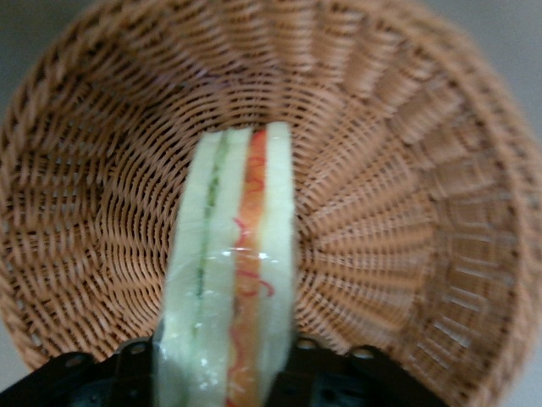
Question: Give a pixel on the sandwich, and its distance along the optical axis in centimetres.
Answer: [234, 270], 13cm

Question: What depth would a depth sensor at the camera report for the spot at pixel [229, 64]? I need it in centimetres. Round it.
Answer: 18

